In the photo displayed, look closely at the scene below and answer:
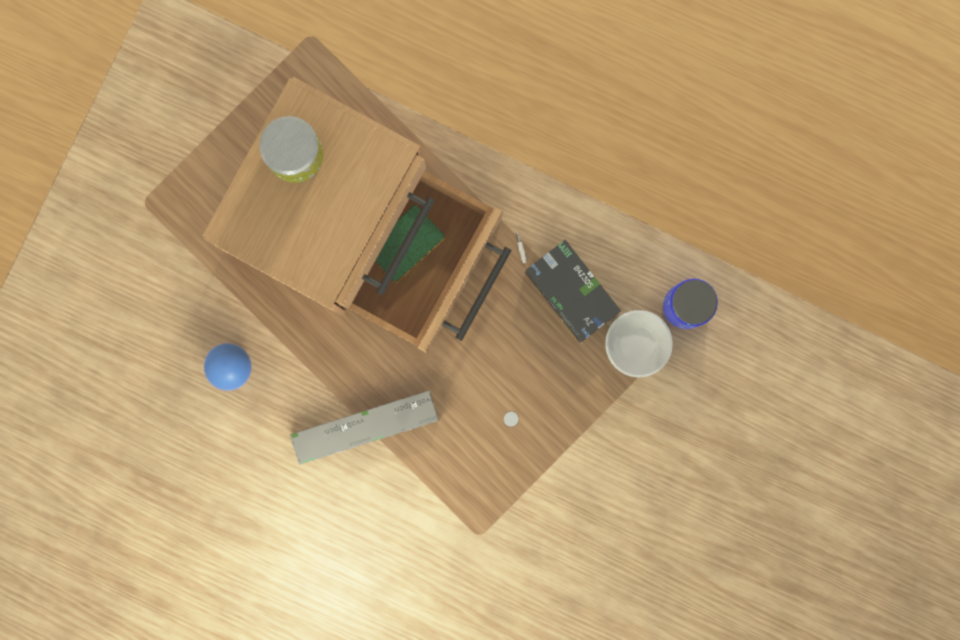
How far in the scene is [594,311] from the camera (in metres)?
3.138

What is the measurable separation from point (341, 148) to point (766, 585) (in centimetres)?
87.2

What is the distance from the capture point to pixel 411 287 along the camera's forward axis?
3200 mm

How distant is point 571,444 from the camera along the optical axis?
3203mm

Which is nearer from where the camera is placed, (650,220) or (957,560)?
(957,560)

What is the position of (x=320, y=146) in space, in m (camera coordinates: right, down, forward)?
(-0.203, -0.221, 2.889)

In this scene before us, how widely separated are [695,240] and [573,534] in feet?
2.734

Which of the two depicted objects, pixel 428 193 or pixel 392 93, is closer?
pixel 428 193

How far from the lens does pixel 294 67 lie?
126.84 inches

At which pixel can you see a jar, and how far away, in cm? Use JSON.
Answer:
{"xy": [690, 304], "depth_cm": 306.6}

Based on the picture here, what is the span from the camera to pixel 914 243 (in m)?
3.867

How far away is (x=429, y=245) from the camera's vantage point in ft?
10.375

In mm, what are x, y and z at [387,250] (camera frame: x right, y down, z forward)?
(-129, -97, 3162)

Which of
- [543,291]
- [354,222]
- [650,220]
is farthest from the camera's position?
[650,220]

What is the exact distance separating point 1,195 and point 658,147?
112.5cm

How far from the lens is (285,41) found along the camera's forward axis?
3879 mm

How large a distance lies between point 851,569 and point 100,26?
1604mm

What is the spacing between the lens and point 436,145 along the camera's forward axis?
3.218 m
